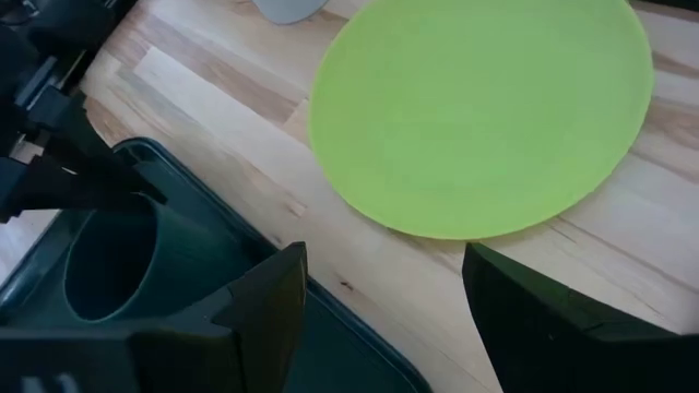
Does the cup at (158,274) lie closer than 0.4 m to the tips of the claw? Yes.
